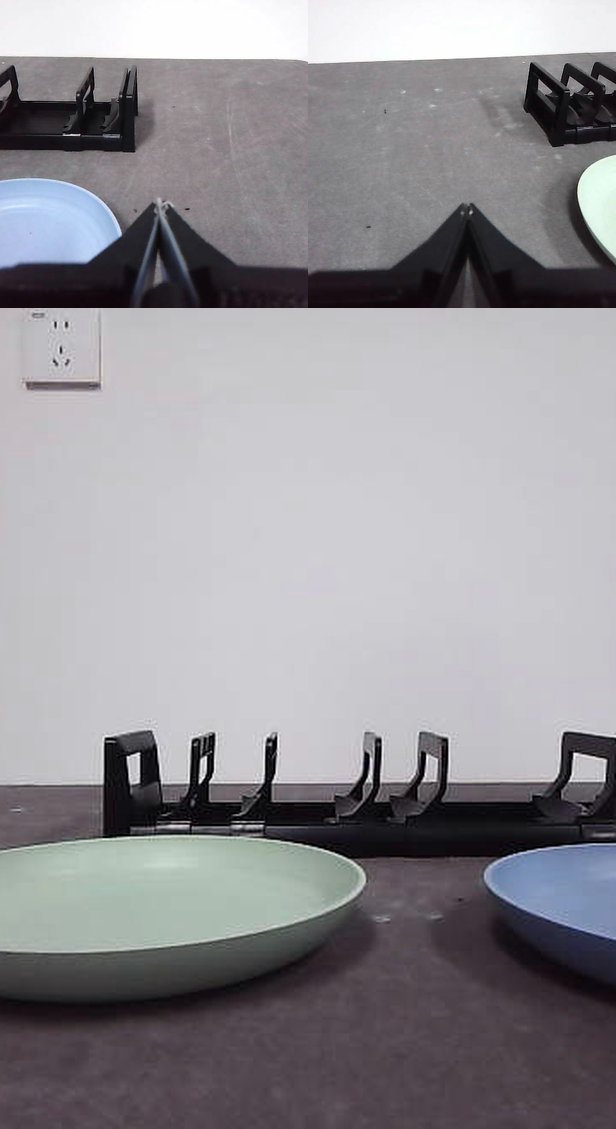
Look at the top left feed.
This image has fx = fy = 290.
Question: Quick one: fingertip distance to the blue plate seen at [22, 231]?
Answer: Roughly 19.4 centimeters

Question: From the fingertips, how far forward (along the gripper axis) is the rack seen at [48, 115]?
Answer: Roughly 32.4 centimeters

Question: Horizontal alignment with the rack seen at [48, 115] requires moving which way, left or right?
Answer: Left

